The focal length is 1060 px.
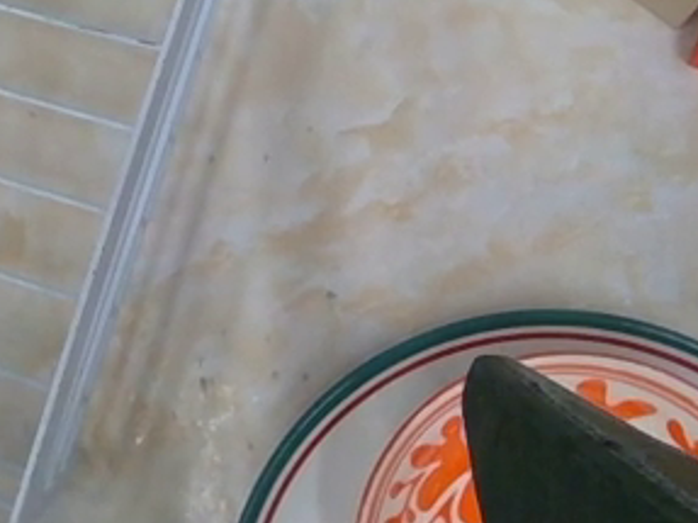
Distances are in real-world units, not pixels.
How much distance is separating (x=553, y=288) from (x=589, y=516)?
0.251m

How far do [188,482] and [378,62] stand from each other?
158 millimetres

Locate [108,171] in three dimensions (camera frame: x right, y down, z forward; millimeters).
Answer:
(-87, -32, 369)

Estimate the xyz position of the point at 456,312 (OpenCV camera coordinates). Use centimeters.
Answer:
(3.4, 1.7, 35.9)

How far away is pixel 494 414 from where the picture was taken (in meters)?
0.140

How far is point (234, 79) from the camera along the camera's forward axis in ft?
1.215

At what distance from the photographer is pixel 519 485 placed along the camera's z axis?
0.131 m

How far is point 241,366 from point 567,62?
0.149 meters

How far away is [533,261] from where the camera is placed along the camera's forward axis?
1.179 ft

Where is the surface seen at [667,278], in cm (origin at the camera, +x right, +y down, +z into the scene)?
(10.0, 0.5, 35.7)

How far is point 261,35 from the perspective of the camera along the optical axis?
1.219 feet

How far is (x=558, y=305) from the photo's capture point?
0.358 m

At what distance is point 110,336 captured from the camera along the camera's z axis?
36.2 cm

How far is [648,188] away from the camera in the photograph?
360 mm

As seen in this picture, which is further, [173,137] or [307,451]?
[173,137]

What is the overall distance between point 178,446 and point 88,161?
0.106 metres

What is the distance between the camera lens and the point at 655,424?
30.8 cm

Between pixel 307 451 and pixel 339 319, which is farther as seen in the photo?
pixel 339 319

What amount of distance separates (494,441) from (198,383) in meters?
0.232

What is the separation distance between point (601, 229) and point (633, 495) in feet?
0.870

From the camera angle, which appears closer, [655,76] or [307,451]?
[307,451]
